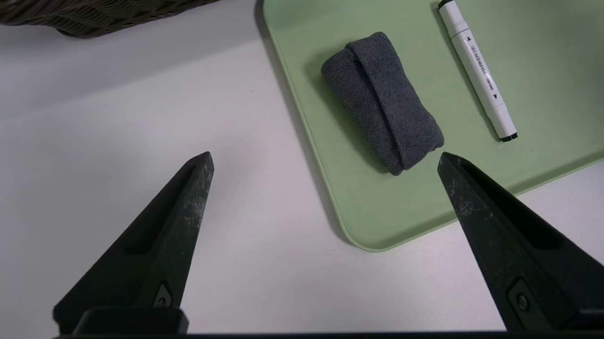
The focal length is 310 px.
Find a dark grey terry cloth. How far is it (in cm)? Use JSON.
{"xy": [364, 73], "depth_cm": 25.2}
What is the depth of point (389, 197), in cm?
28.8
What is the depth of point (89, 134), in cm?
26.5
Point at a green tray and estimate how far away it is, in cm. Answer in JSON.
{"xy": [538, 36], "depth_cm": 32.0}
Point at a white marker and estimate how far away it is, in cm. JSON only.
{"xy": [460, 34], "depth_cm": 29.3}
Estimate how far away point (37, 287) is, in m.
0.250
